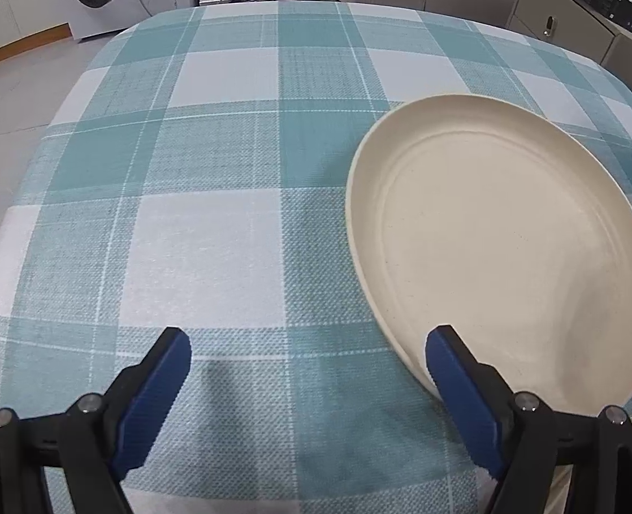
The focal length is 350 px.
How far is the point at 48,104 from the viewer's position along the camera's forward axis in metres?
0.882

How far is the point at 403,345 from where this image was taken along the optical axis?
132 millimetres

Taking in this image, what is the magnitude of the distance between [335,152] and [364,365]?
0.385 ft

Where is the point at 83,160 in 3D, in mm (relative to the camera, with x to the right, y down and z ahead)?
(-149, -60, 180)

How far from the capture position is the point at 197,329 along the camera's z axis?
140 mm

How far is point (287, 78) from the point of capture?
0.224 metres

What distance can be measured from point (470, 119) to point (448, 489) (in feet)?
0.679

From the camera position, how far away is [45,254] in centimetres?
14.9

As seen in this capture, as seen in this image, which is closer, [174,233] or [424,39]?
[174,233]

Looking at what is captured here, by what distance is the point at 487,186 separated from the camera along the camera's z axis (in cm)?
18.1

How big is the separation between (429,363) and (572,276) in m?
0.119

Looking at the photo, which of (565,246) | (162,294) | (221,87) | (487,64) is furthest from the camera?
(487,64)

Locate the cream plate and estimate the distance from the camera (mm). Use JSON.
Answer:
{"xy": [498, 246], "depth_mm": 165}

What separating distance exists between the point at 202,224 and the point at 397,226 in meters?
0.095

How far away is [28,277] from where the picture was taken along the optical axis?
0.141 meters

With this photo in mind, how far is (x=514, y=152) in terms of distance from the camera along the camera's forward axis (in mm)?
194

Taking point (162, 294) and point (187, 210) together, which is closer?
point (162, 294)

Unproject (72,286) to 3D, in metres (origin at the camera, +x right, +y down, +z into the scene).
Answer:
(-0.122, 0.017, 0.143)
